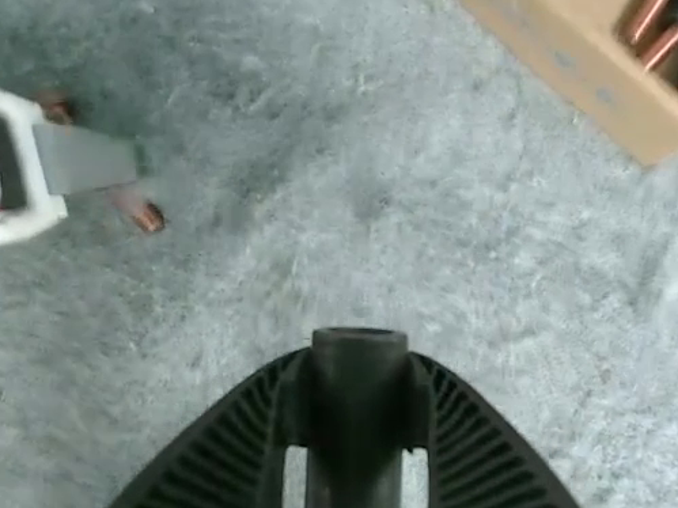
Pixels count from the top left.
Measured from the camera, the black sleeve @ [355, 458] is 5 in away.
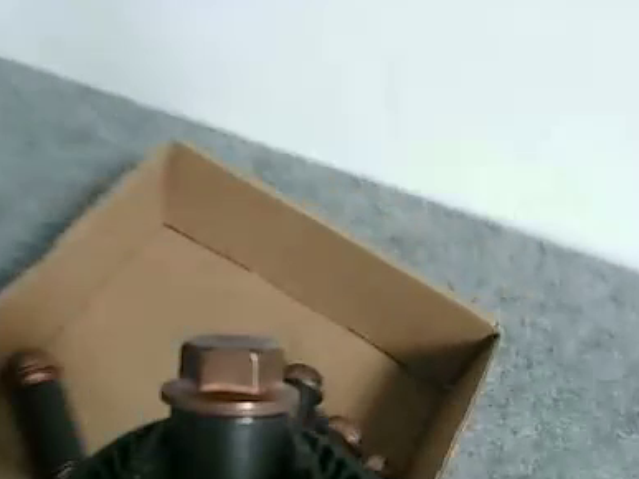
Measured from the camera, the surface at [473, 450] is 13 in away.
